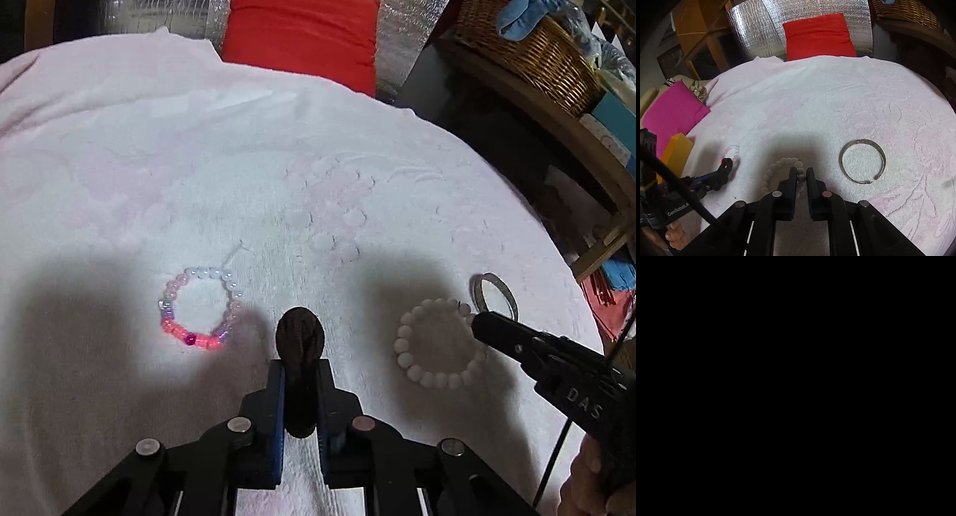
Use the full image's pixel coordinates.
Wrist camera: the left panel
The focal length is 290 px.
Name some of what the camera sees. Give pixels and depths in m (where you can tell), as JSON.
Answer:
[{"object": "white beaded bracelet", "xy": [439, 345]}, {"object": "pale pink embossed blanket", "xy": [247, 166], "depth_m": 0.243}, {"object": "pink-and-clear beaded bracelet", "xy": [198, 308]}]

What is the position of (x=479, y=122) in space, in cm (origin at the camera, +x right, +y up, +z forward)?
(59.6, 51.1, 88.5)

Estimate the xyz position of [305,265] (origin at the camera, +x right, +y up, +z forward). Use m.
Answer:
(-0.008, -0.004, 0.193)

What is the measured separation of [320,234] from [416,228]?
0.100 m

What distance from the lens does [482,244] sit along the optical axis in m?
0.299

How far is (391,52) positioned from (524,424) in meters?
0.999

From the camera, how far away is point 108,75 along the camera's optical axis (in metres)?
0.282

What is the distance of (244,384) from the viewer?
13.3 centimetres

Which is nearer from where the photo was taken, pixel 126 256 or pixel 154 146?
pixel 126 256

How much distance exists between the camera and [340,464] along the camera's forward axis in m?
0.062

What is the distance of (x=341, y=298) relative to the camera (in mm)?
185

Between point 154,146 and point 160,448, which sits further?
point 154,146

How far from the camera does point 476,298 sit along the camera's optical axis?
229mm

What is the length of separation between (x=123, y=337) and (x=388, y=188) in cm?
26.4

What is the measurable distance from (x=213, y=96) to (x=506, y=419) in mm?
481

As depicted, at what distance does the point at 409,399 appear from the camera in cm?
15.2

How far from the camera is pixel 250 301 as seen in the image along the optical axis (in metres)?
0.165

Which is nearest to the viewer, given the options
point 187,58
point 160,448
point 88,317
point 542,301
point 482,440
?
point 160,448
